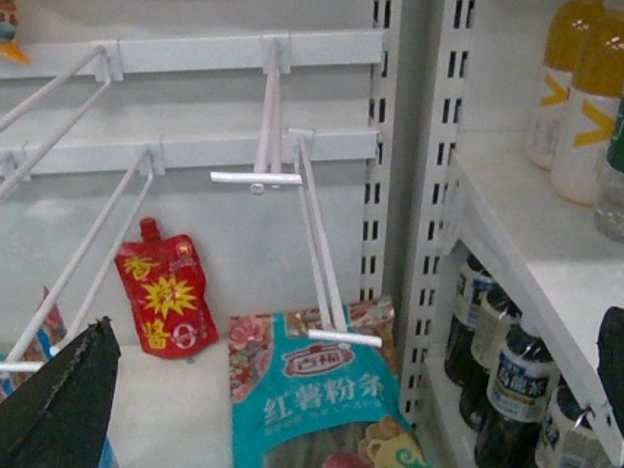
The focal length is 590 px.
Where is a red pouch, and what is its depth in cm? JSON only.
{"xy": [161, 270], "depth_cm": 65.7}
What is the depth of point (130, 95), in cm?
56.1
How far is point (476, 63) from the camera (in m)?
0.59
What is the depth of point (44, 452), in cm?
7.5
